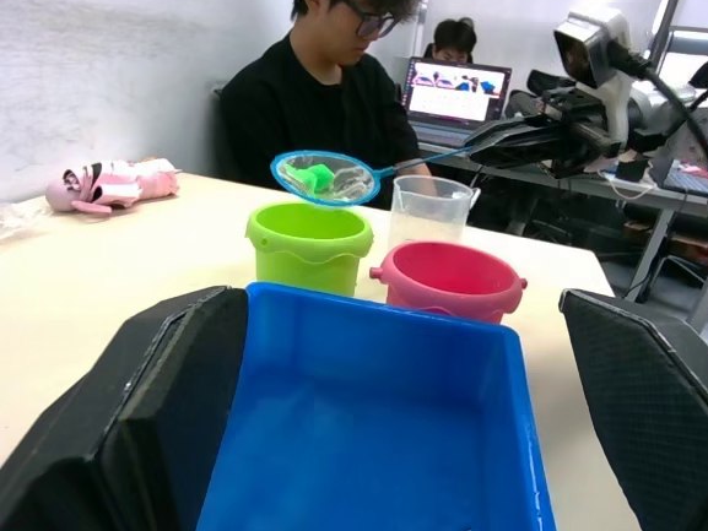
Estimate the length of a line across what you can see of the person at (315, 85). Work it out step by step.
True size: about 36.0 cm
Edge pixels: (225, 85), (394, 85)
Size in pixels = 394 - 225 = 169 px
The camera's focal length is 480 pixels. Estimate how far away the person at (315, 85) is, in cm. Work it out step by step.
Distance = focal length * true size / size in pixels = 480 * 36.0 / 169 = 102.2 cm
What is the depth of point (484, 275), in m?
0.38
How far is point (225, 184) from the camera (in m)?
0.78
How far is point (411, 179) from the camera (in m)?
0.44
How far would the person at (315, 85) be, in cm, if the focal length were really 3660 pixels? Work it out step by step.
Distance = focal length * true size / size in pixels = 3660 * 36.0 / 169 = 779.6 cm
